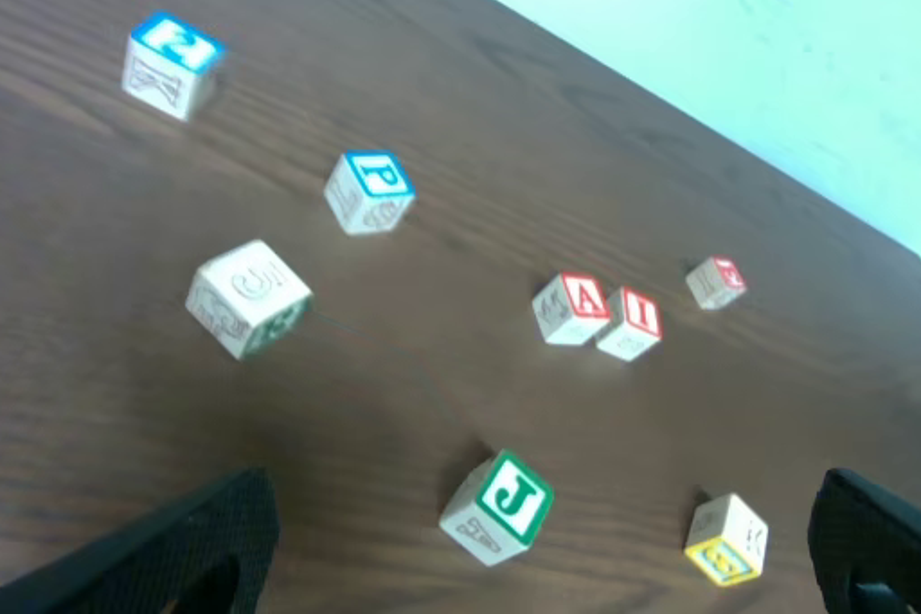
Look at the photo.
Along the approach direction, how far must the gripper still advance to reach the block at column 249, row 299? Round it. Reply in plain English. The fingertips would draw level with the block at column 249, row 299 after a forward move of 12 cm.
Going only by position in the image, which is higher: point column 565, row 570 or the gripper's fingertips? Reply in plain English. The gripper's fingertips are higher in the image.
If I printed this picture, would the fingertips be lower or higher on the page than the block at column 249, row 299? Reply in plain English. The fingertips are lower in the picture.
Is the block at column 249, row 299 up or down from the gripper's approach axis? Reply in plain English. To aim directly at the block at column 249, row 299, the end effector must shift, in its own frame, down.
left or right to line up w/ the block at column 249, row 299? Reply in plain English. To reach the block at column 249, row 299, the hand has to go left.
